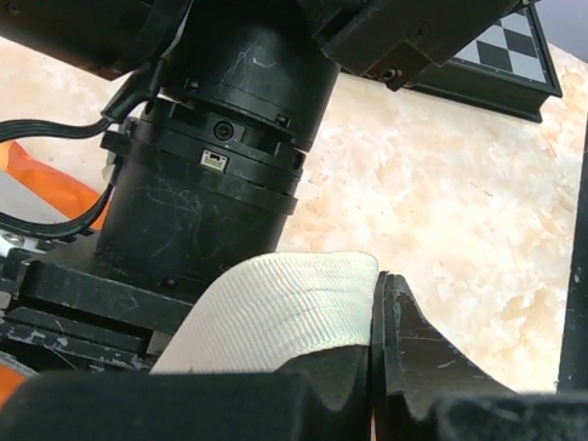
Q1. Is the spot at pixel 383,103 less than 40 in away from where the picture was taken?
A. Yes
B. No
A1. A

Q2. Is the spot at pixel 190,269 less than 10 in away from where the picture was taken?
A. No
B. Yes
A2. B

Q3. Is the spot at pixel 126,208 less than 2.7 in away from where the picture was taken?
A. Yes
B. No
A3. B

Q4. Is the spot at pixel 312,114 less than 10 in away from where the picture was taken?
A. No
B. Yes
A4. B

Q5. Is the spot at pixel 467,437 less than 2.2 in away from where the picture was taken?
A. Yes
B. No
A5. A

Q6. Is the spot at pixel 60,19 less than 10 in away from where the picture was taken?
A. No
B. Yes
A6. B

